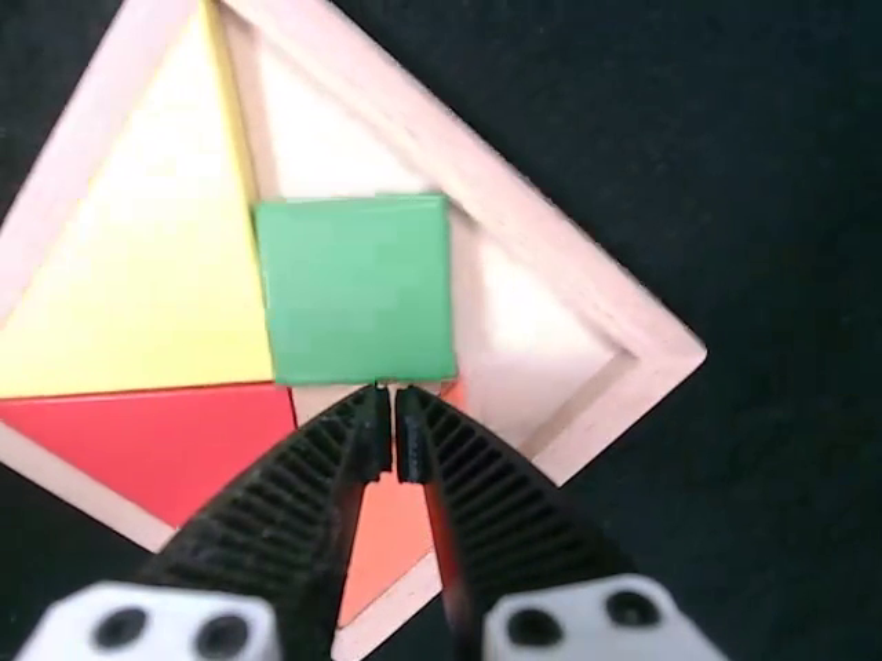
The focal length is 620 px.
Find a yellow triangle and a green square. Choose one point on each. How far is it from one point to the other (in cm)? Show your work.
Yellow triangle: pixel (153, 289), depth ≈ 12.8 cm
Green square: pixel (356, 288), depth ≈ 12.5 cm
Difference across the image ≈ 4.2 cm
Depth difference = 12.8 − 12.5 = 0.3 cm
Total distance = √(difference across the image² + depth difference²) = √(4.2² + 0.3²) = 4.2 cm
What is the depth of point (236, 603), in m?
0.075
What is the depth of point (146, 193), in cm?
12.0
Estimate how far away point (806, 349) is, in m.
0.134
